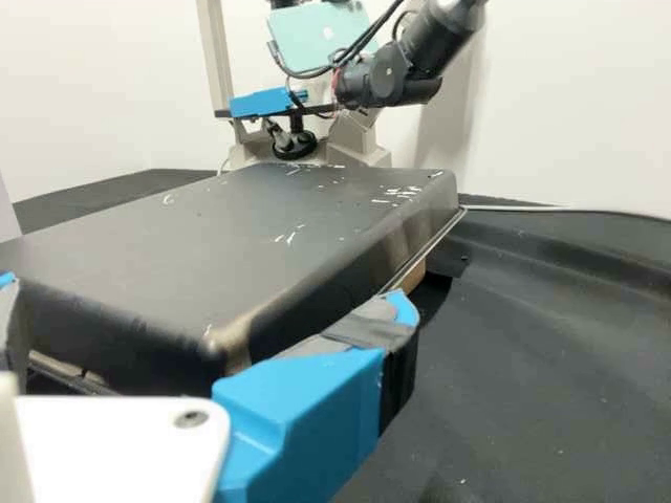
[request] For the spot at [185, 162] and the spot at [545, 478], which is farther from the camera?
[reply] the spot at [185, 162]
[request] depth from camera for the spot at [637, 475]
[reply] 26 cm
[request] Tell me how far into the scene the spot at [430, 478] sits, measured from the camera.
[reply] 27 cm
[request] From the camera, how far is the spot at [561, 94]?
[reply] 65 cm
